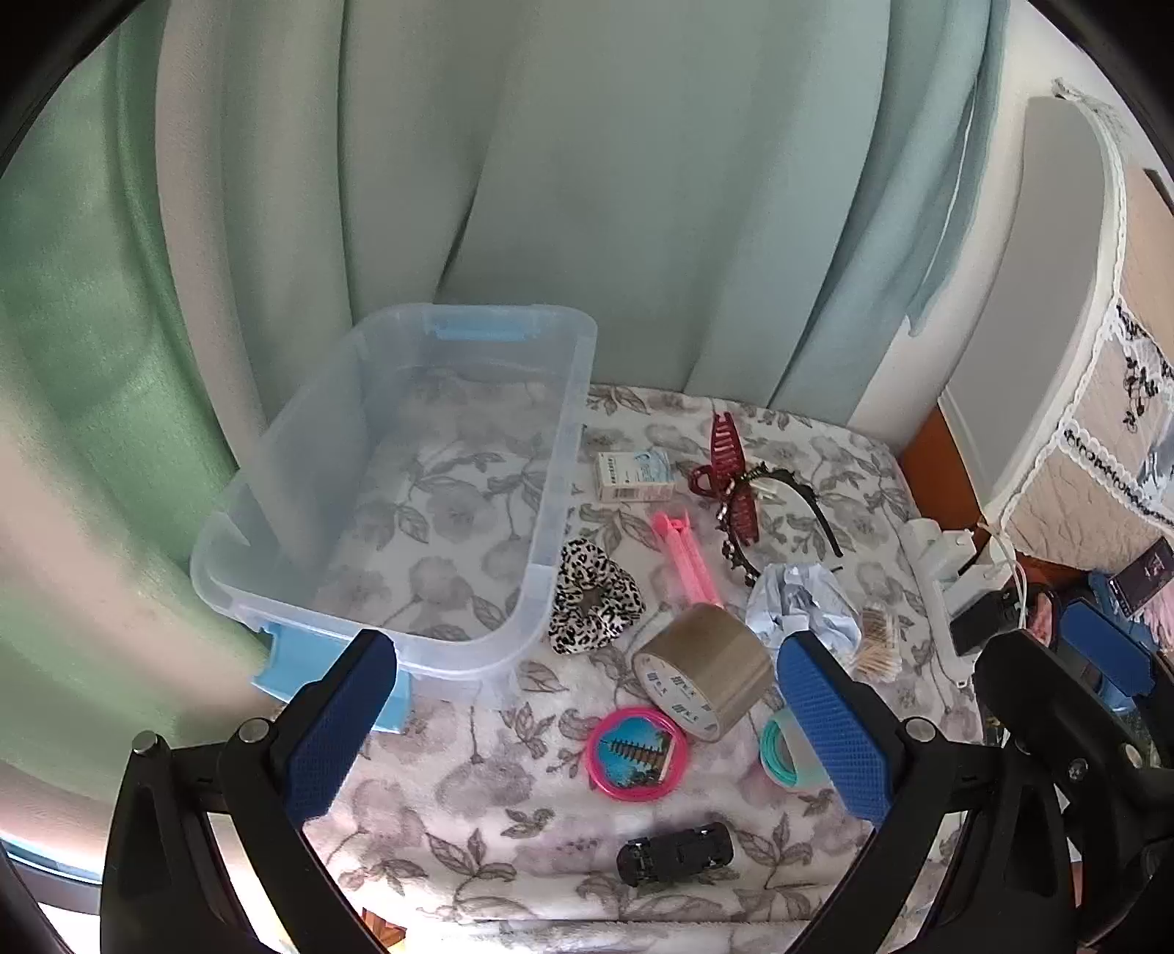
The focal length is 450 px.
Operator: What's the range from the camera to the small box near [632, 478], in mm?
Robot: Approximately 416 mm
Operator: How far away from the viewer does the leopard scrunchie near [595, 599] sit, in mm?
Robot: Approximately 339 mm
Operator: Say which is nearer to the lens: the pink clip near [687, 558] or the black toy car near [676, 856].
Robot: The black toy car
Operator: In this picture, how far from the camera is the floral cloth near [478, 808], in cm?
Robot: Approximately 24.3 cm
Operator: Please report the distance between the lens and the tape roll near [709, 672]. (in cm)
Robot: Approximately 24.3 cm
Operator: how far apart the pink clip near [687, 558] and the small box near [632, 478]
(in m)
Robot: Approximately 0.096 m
